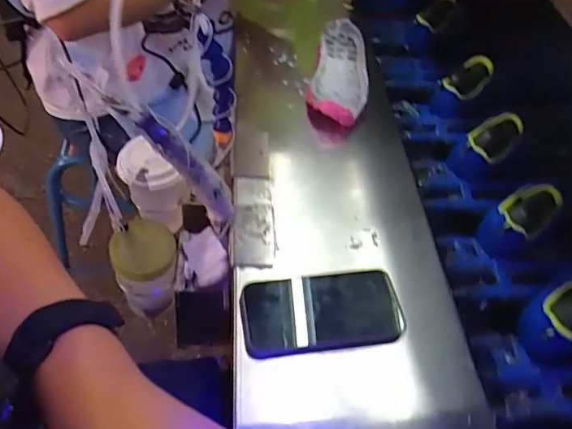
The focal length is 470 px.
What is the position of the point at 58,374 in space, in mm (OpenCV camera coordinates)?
(-114, 80, 235)

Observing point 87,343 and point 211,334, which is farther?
point 211,334

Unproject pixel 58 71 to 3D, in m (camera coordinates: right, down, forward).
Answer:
(-0.370, -0.233, 0.762)

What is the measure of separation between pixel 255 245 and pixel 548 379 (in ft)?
1.176

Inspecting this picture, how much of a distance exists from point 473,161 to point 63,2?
0.577 m

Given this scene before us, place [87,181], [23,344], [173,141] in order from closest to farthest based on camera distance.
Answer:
[23,344], [173,141], [87,181]

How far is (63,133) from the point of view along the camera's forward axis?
87.0 cm

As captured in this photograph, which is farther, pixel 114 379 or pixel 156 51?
pixel 156 51

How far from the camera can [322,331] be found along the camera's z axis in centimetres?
47.4

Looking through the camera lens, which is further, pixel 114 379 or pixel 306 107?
pixel 306 107

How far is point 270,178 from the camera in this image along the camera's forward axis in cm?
60.7

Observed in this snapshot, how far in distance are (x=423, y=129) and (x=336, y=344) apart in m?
0.470

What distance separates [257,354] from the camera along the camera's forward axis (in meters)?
0.456

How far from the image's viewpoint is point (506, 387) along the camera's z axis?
0.512 metres

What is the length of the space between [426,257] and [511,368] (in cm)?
15.1

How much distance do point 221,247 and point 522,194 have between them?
1.298ft

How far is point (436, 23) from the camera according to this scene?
0.954 meters

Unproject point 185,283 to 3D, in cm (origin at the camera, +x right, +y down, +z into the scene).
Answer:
(-11.9, 8.2, 55.6)

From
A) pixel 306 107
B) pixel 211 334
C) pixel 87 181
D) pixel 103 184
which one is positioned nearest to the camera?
pixel 103 184

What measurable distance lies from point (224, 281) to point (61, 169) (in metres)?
0.590

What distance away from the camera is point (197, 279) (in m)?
0.554

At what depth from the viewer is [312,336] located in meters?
0.469

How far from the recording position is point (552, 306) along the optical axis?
1.716ft
